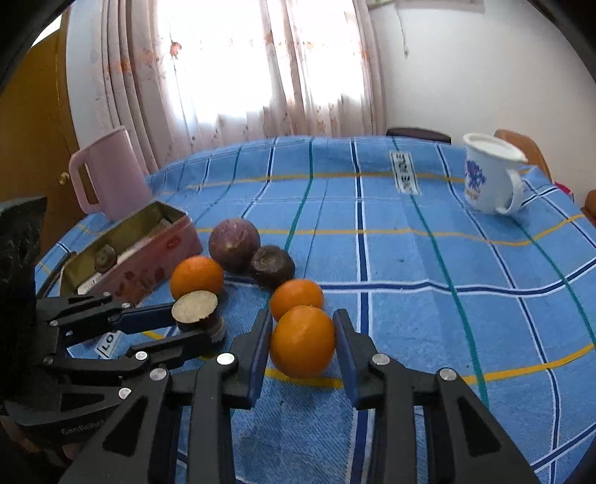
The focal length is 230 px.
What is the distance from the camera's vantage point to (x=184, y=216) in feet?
0.731

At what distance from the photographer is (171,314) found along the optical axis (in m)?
0.143

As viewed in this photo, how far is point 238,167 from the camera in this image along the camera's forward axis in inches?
16.31

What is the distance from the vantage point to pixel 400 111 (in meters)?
1.868

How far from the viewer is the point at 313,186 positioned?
341mm

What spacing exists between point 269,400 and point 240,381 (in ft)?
0.205

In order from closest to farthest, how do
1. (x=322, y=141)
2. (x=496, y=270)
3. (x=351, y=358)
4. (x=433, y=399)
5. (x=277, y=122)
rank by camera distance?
(x=433, y=399) → (x=351, y=358) → (x=496, y=270) → (x=322, y=141) → (x=277, y=122)

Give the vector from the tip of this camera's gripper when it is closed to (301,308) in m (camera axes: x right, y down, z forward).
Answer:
(0.000, -0.010, -0.015)

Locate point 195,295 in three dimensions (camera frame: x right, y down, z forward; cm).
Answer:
(-7.4, 2.7, 14.7)

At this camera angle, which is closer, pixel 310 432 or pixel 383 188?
pixel 310 432

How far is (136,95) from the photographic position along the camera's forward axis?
0.651 meters

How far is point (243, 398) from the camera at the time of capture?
6.3 centimetres

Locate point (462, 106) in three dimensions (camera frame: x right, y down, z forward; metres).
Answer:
(1.539, -1.421, 1.397)

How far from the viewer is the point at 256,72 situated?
1027 millimetres

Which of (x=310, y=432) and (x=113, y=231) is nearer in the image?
(x=310, y=432)

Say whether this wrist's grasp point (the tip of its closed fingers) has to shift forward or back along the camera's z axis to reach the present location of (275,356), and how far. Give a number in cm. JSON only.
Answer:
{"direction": "back", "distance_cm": 2.7}

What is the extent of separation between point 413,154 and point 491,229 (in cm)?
18.0

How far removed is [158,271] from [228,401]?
0.648 ft

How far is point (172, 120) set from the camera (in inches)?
33.12

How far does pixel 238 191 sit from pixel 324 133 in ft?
4.896

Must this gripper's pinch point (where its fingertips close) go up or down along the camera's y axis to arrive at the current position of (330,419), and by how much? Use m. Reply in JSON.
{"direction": "down", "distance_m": 0.052}

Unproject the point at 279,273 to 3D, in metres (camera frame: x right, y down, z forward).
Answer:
(-0.017, 0.013, 0.183)

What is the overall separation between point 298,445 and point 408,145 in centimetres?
41.6

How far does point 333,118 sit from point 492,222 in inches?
67.86

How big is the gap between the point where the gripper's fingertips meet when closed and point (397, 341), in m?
0.064

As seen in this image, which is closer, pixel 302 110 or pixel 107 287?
pixel 107 287

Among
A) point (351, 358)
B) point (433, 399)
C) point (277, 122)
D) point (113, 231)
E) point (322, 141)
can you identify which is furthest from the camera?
point (277, 122)
